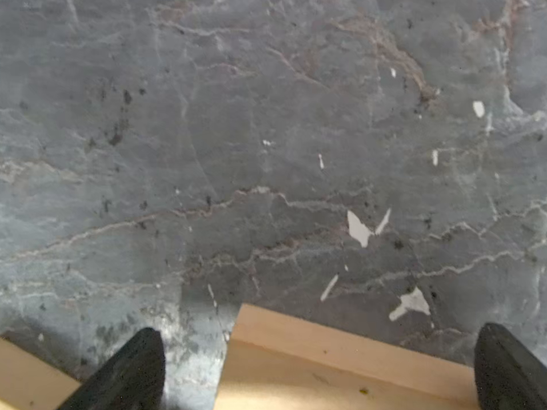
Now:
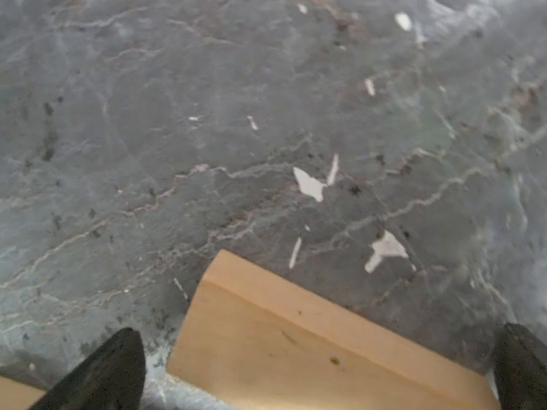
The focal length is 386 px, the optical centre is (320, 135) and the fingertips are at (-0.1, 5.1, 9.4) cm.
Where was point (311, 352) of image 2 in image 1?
[341, 387]
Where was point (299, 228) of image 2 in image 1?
[339, 266]
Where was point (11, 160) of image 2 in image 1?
[76, 135]
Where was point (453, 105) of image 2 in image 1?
[502, 192]
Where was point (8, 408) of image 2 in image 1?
[12, 373]
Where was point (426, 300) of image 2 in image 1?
[435, 355]
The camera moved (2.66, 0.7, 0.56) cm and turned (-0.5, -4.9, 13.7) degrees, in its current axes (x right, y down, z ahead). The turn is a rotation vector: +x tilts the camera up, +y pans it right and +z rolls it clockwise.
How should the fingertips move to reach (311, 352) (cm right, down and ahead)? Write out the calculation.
In image 1: (341, 387)
Lens distortion: small
Corrected for the turn = (341, 387) rotated by (0.5, 4.9, -13.7) degrees = (433, 370)
Shift in x = 433 - 311 = 122 px
Pixels from centre = 433 - 320 = 113 px
Depth = (focal length · move right - pixels from centre · move ahead) / shift = (386 · 2.66 - 113 · 0.56) / 122 = (1026.76 - 63.28) / 122 = 963.48 / 122 = 7.9 cm
Right of the camera ≈ -0.2 cm
Down from the camera ≈ 4.2 cm
Offset = (right, down, depth) - fingertips = (-0.2, 4.2, 7.9) - (-0.1, 5.1, 9.4) = (-0.1, -0.9, -1.5) cm
Between the fingers? maybe
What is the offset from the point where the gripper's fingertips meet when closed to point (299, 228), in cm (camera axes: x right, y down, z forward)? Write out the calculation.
In image 1: (339, 266)
Lens distortion: small
Corrected for the turn = (339, 266) rotated by (0.5, 4.9, -13.7) degrees = (402, 252)
Shift in x = 402 - 299 = 103 px
Pixels from centre = 402 - 320 = 82 px
Depth = (focal length · move right - pixels from centre · move ahead) / shift = (386 · 2.66 - 82 · 0.56) / 103 = (1026.76 - 45.92) / 103 = 980.84 / 103 = 9.5 cm
Right of the camera ≈ -0.5 cm
Down from the camera ≈ 2.1 cm
Offset = (right, down, depth) - fingertips = (-0.5, 2.1, 9.5) - (-0.1, 5.1, 9.4) = (-0.4, -3.0, 0.1) cm
Between the fingers? no
